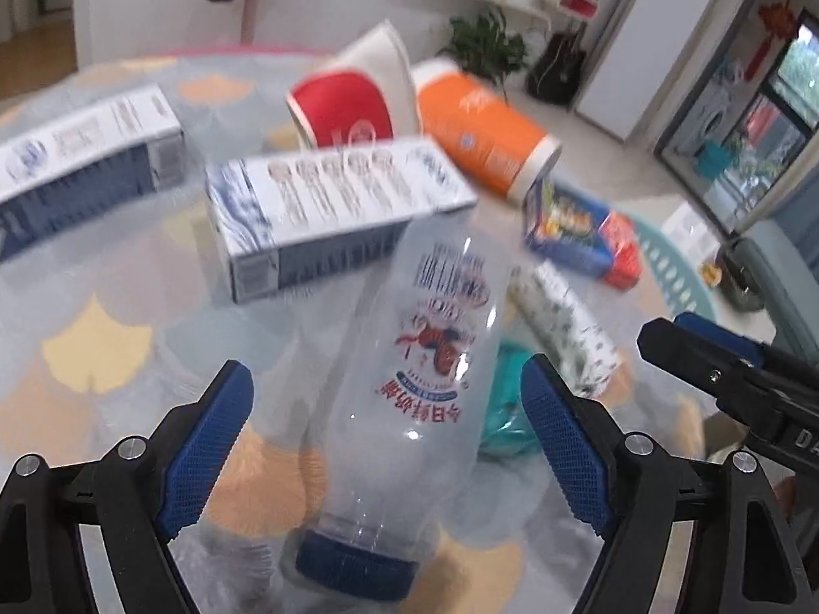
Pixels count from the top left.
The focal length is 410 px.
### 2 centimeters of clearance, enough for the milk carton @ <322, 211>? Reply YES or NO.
NO

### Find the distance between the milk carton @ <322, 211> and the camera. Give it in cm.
17.2 centimeters

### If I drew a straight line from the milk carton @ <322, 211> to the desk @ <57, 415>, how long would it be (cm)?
14.6 centimeters

